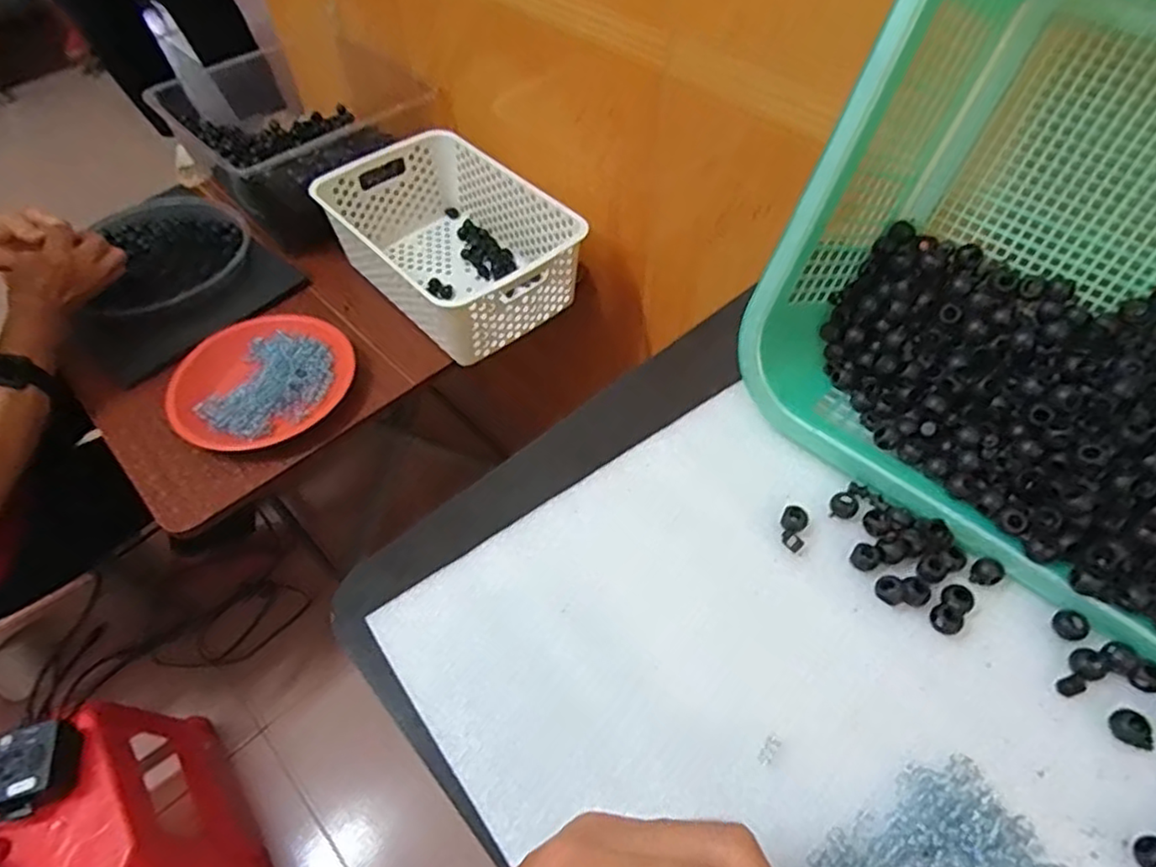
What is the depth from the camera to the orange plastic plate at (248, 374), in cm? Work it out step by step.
Edges: (164, 415), (355, 351)
Actual span parallel to the image plane: about 22.5 cm
Span in the image = sqrt((355 - 164)^2 + (415 - 351)^2) = 201 px
Focal length: about 660 px
Depth = focal length * actual span / span in the image = 660 * 22.5 / 201 = 73.9 cm
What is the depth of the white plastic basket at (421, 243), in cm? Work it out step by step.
Edges: (369, 154), (549, 319)
Actual span parallel to the image plane: about 30.2 cm
Span in the image = sqrt((549 - 369)^2 + (319 - 154)^2) = 244 px
Depth = focal length * actual span / span in the image = 660 * 30.2 / 244 = 81.7 cm
